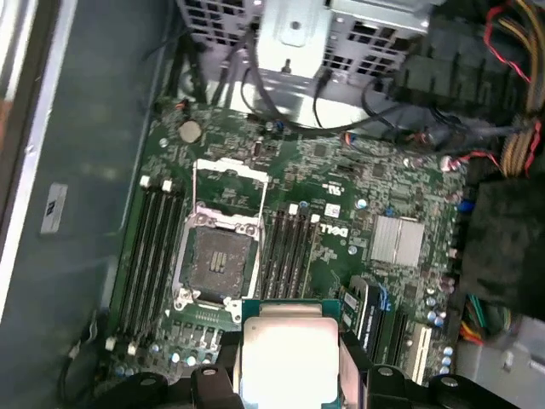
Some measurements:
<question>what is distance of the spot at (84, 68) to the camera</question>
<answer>Approximately 203mm</answer>
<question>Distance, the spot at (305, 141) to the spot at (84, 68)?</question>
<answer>Approximately 189mm</answer>
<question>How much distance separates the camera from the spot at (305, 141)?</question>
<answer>Approximately 321mm</answer>
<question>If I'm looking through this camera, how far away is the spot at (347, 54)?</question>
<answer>Approximately 299mm</answer>
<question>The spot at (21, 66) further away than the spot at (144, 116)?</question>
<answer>No</answer>
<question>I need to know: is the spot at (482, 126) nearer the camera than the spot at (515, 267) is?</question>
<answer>No</answer>
